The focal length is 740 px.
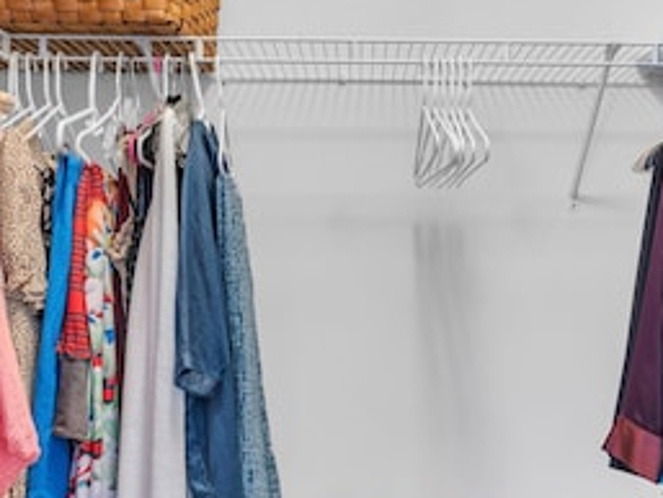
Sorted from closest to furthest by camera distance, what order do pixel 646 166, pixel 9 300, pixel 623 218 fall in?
pixel 9 300 → pixel 646 166 → pixel 623 218

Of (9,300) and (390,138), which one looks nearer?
(9,300)

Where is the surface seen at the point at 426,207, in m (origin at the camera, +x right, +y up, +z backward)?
(0.24, 0.10, -1.82)

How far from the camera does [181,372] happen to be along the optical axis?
1212 mm

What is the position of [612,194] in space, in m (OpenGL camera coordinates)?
(0.70, 0.13, -1.80)

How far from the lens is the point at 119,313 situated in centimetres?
134

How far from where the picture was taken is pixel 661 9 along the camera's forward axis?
1832 mm

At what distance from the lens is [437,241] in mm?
1814

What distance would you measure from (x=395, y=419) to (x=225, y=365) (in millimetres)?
686

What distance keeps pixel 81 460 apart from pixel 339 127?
0.99m

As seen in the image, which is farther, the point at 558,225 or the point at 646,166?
the point at 558,225

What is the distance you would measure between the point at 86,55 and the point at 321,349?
850 mm

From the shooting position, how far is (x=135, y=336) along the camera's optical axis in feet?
4.15

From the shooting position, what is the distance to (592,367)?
5.80 ft

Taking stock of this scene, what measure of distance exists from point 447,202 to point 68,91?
3.14 ft

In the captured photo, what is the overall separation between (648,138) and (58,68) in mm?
1359

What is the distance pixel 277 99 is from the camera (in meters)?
1.86

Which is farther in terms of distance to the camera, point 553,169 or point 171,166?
point 553,169

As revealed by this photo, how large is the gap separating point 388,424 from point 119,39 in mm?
1050

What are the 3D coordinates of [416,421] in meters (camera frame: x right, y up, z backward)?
(0.22, -0.43, -1.79)

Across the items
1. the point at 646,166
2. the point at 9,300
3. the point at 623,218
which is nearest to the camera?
the point at 9,300

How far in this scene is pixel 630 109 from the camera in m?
1.82

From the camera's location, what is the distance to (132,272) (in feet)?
4.41
